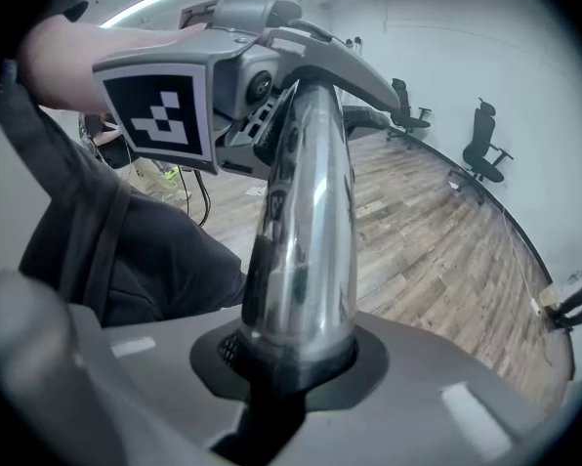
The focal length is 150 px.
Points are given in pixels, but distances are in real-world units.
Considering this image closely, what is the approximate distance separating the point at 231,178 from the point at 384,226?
1614 millimetres

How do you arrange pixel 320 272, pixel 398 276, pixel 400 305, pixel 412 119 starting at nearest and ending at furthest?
pixel 320 272 < pixel 400 305 < pixel 398 276 < pixel 412 119

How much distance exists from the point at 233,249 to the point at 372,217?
1.083 meters

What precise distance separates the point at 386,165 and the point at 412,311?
1.593m

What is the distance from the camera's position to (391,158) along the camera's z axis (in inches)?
62.91

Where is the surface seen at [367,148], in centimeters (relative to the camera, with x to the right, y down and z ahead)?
(109.2, -122.0, 179.6)

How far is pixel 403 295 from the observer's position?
71.6 centimetres

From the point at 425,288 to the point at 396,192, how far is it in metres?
0.917

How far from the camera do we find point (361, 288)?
78.4cm

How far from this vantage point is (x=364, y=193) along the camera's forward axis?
123.2 centimetres

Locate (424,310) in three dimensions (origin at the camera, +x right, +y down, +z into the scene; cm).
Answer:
(79.2, 46.6, 63.7)

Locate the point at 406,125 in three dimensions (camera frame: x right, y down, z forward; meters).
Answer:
(1.846, -1.730, 1.667)

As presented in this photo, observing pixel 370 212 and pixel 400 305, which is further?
pixel 370 212

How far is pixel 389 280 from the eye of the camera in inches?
30.82

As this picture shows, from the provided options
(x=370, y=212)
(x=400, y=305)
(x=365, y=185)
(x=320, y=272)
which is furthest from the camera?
(x=365, y=185)

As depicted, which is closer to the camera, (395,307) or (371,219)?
(395,307)

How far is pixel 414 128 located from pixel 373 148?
3.868ft

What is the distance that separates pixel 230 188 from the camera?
1471 millimetres

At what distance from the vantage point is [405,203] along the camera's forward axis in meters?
1.125

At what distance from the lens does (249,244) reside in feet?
3.416

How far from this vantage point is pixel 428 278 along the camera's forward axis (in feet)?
2.416

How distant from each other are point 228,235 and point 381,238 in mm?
1138

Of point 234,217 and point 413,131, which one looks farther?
point 413,131
